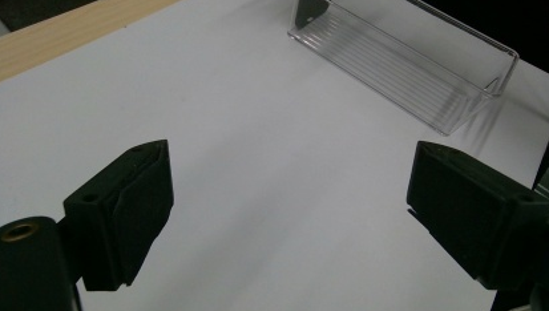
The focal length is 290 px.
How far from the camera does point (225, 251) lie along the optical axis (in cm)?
24.3

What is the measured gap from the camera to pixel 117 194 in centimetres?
6.5

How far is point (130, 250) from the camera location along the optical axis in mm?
71

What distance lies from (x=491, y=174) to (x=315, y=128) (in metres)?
0.26

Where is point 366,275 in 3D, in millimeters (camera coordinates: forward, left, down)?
(250, -80, 105)

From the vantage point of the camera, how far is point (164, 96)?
1.047 feet

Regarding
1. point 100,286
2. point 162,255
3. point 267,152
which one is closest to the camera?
point 100,286

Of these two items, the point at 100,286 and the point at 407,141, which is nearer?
the point at 100,286

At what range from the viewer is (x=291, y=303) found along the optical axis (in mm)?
230

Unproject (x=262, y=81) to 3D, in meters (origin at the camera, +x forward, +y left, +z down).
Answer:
(0.351, 0.015, -0.090)

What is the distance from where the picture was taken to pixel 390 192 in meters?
0.30

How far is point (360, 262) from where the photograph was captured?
256 millimetres

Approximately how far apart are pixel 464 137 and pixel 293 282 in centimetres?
27.8

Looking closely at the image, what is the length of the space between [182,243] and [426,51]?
42.4 centimetres

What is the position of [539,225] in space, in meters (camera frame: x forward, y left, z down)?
(0.063, -0.058, 0.015)

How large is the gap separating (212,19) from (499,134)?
407 mm

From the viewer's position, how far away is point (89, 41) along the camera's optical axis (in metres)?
0.37

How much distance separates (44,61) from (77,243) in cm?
39.0

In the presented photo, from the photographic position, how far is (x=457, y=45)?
38.1 cm

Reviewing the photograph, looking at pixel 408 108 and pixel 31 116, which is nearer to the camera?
pixel 31 116

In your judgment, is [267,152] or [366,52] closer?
[267,152]

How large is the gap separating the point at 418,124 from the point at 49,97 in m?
0.41

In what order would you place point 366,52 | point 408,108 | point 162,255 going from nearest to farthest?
point 162,255, point 408,108, point 366,52
